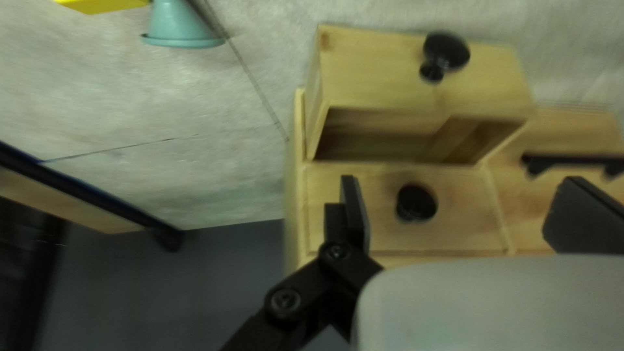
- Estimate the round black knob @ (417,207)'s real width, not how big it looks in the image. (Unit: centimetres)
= 3.0
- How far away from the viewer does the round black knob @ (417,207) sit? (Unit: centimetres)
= 26.8
